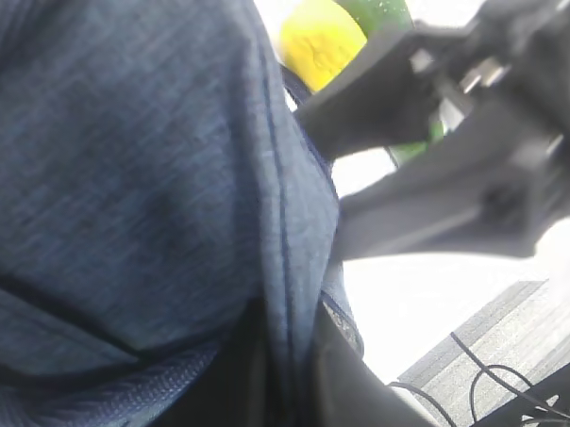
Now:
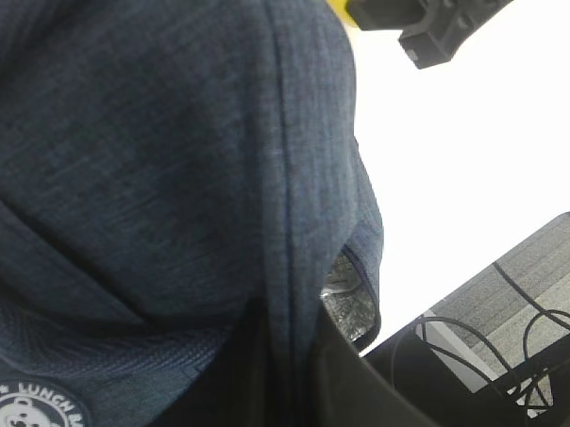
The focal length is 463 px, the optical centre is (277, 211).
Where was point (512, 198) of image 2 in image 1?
[469, 269]
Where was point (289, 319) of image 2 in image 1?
moved
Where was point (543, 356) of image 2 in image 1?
[492, 419]
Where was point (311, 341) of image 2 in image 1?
on the gripper
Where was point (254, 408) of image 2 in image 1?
on the gripper
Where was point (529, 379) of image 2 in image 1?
out of view
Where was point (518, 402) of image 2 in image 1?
out of view
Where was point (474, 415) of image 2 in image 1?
out of view
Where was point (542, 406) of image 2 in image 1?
out of view
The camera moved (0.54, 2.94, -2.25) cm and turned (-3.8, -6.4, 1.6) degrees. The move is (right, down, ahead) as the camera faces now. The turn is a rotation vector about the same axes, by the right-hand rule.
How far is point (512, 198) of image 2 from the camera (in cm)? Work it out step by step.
Same point in image 1: (469, 269)
Lens distortion: small
Without the rotation = (469, 269) rotated by (3.8, 6.4, -1.6) degrees = (533, 234)
Disparity in y = 234 - 198 = 36 px
Pixels from centre = 234 - 211 = 23 px
Depth = (focal length * move down - pixels from centre * move ahead) / disparity = (463 * 2.94 - 23 * (-2.25)) / 36 = (1361.22 - (-51.75)) / 36 = 1412.97 / 36 = 39.2 cm
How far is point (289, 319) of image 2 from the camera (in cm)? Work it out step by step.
Same point in image 1: it moved, so can't triangulate
Depth by eye: about 9.7 cm
